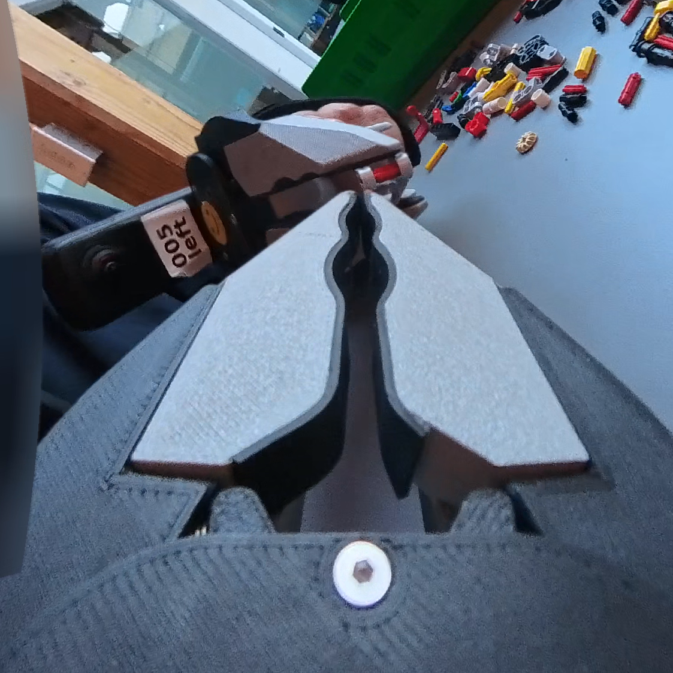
Q1. Say which is more distant from the camera: the point at (x=408, y=417) or the point at (x=347, y=211).
A1. the point at (x=347, y=211)

Q2. What's the as-the-crow-flies distance from the point at (x=408, y=417) to the point at (x=305, y=436)?
A2. 1.5 cm

Q3. What is the distance between the camera and the point at (x=439, y=173)?
A3. 33.0 cm

Q4. What's the 3D distance the point at (x=265, y=229) to the point at (x=74, y=51)?
A4. 100.3 cm

Q5. distance camera the point at (x=265, y=229)
A5. 23.5 cm

Q6. What distance separates the point at (x=74, y=51) from the camera?
A6. 92.0 cm

